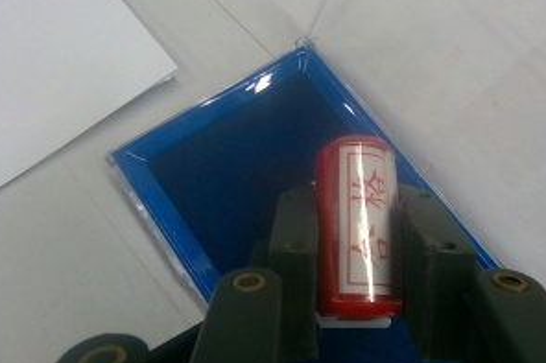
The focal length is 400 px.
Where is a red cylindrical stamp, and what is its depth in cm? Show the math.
Pixel: (355, 161)
Edge pixels: (357, 137), (359, 317)
Apparent size = sqrt((359 - 357)^2 + (317 - 137)^2) = 180 px
True size: about 4.1 cm
Depth = focal length * true size / apparent size = 400 * 4.1 / 180 = 9.1 cm
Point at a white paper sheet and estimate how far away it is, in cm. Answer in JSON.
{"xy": [47, 54], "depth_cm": 15.9}
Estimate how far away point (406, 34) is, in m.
0.181
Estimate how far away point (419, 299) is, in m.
0.077
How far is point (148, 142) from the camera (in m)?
0.136
